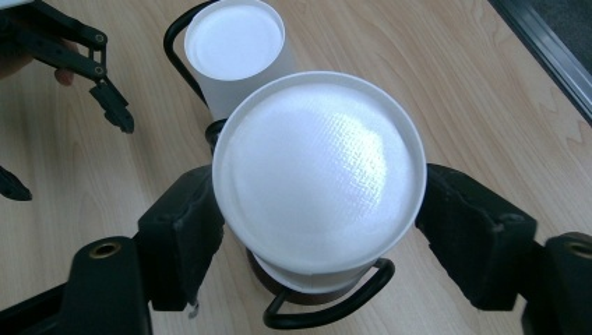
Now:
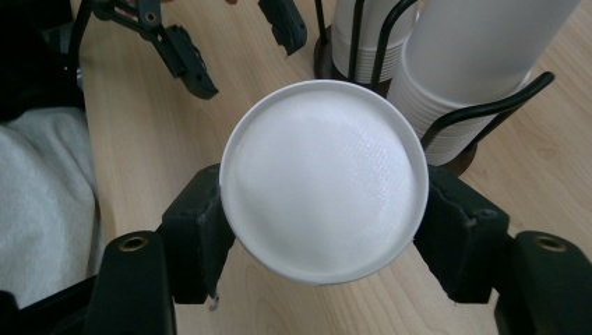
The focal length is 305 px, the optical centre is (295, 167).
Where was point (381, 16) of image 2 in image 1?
hidden
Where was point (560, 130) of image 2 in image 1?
hidden
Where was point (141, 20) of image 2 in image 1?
moved
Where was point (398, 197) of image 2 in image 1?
moved
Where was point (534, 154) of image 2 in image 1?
[429, 263]
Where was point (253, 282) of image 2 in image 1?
out of view
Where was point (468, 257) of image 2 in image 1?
on the gripper
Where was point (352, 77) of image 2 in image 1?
hidden
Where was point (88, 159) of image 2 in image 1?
out of view
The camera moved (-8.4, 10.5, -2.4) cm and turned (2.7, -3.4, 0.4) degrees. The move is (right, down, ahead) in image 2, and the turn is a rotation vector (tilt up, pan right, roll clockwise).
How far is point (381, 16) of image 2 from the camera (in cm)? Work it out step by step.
In image 1: hidden, so can't triangulate
Depth ≈ 23.0 cm
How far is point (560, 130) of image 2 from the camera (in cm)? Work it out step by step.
In image 1: hidden, so can't triangulate
Depth ≈ 27.4 cm
